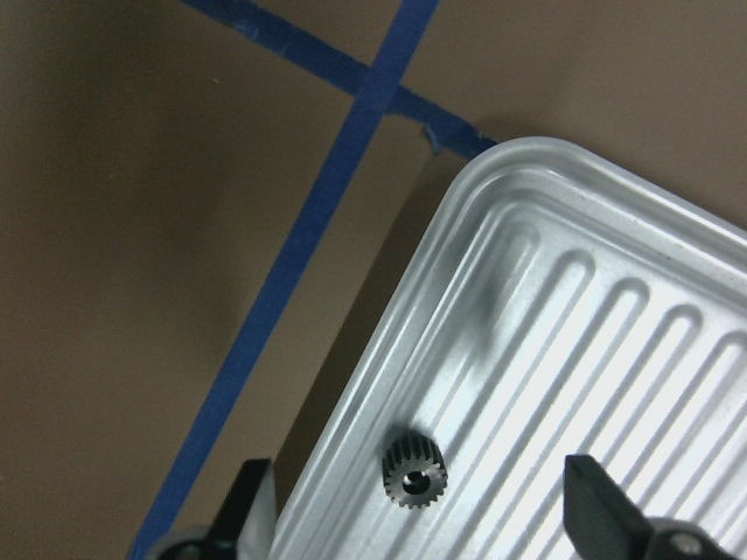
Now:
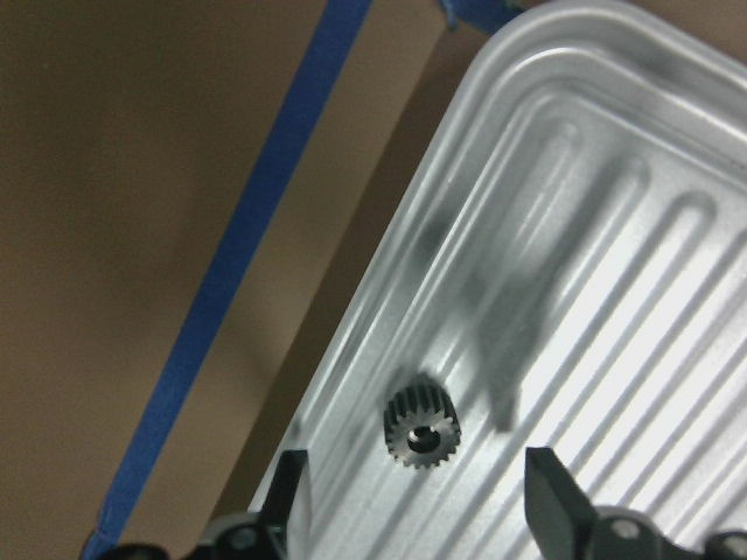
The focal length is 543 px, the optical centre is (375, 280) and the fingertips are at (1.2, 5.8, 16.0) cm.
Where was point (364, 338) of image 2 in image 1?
[366, 396]
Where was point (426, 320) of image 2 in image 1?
[417, 381]
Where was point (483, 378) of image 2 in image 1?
[465, 430]
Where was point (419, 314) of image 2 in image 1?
[411, 376]
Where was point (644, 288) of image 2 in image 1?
[596, 355]
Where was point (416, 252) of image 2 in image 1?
[409, 325]
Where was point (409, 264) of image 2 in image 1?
[403, 334]
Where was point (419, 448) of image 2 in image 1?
[412, 490]
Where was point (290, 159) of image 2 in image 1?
[307, 250]
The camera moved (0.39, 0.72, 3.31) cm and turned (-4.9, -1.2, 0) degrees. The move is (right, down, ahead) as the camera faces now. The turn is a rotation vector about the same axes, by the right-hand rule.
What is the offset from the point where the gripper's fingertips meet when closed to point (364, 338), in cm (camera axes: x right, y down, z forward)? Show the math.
Match in image 1: (366, 396)
Lens distortion: small
With the camera's turn undone = (366, 396) rotated by (4.9, 1.2, 0) degrees = (377, 348)
Disparity in x = 377 - 364 = 13 px
Pixels from centre = 377 - 375 = 2 px
Depth = (focal length × move right - pixels from centre × move ahead) / disparity = (543 × 0.39 - 2 × 3.31) / 13 = (211.77 - 6.62) / 13 = 205.15 / 13 = 15.8 cm
Right of the camera = (x - centre x) × depth / focal length = (364 - 375) × 15.8 / 543 = -0.3 cm
Down from the camera = (y - centre y) × depth / focal length = (338 - 280) × 15.8 / 543 = 1.7 cm
Offset = (right, down, depth) - fingertips = (-0.3, 1.7, 15.8) - (1.2, 5.8, 16.0) = (-1.5, -4.1, -0.2) cm
Between the fingers? no
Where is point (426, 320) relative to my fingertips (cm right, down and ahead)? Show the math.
Match in image 1: (417, 381)
Lens distortion: small
With the camera's turn undone = (417, 381) rotated by (4.9, 1.2, 0) degrees = (428, 334)
Disparity in y = 334 - 320 = 14 px
Pixels from centre = 334 - 280 = 54 px
Depth = (focal length × move down - pixels from centre × move ahead) / disparity = (543 × 0.72 - 54 × 3.31) / 14 = (390.96 - 178.74) / 14 = 212.22 / 14 = 15.2 cm
Right of the camera = (x - centre x) × depth / focal length = (426 - 375) × 15.2 / 543 = 1.4 cm
Down from the camera = (y - centre y) × depth / focal length = (320 - 280) × 15.2 / 543 = 1.1 cm
Offset = (right, down, depth) - fingertips = (1.4, 1.1, 15.2) - (1.2, 5.8, 16.0) = (0.2, -4.7, -0.8) cm
Between the fingers? no
